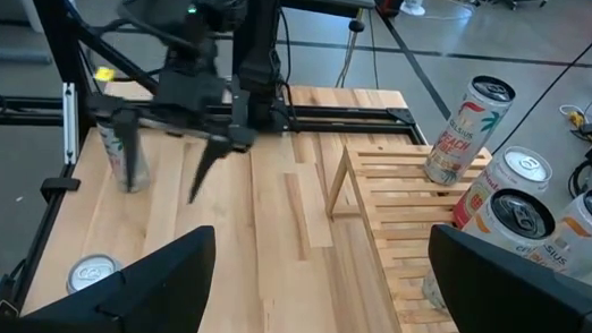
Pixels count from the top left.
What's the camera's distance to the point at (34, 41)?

2.42 m.

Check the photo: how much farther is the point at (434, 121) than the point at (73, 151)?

1.73 m.

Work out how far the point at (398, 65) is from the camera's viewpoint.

2.91 m.

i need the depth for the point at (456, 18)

3.74 m.

